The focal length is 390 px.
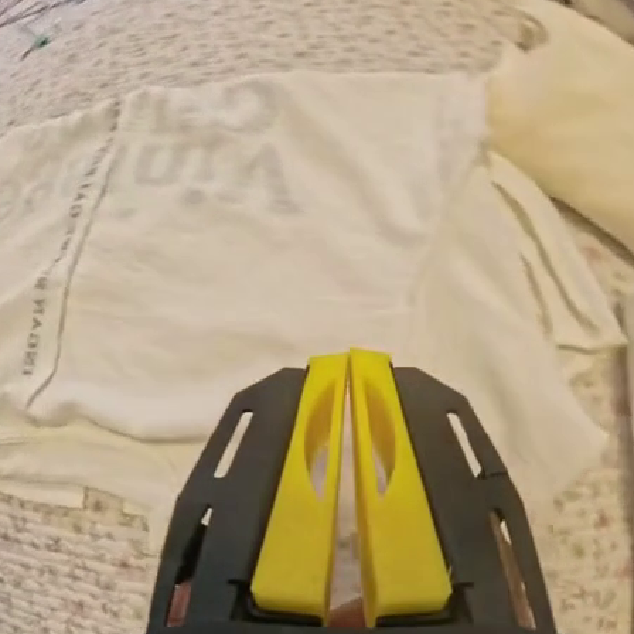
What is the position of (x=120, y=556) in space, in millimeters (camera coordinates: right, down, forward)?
(-141, 161, 225)

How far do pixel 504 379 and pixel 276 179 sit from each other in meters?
0.228

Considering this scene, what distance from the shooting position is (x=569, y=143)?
0.795ft

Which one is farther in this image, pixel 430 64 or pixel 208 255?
pixel 430 64

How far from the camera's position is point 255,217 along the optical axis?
298mm

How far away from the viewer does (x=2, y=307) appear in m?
0.303

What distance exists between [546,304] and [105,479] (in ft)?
1.095

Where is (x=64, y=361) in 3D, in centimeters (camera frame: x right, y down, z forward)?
(-19.9, 3.0, 27.6)

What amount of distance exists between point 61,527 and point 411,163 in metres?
0.387

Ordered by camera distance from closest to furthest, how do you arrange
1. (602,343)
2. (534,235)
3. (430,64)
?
(602,343) → (534,235) → (430,64)

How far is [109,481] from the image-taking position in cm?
24.3

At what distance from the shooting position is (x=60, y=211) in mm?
330

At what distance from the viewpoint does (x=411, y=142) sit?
1.011 ft

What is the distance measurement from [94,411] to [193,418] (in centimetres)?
8.2

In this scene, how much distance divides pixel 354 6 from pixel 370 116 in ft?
0.710

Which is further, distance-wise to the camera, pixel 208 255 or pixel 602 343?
pixel 208 255

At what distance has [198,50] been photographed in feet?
1.281

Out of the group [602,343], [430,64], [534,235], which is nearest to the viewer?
[602,343]

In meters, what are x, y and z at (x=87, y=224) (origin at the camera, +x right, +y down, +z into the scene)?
(-0.204, -0.085, 0.318)

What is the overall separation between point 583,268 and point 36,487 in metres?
0.443

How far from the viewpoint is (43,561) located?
0.225m

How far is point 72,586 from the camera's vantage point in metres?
0.218

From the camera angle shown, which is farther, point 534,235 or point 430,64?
point 430,64
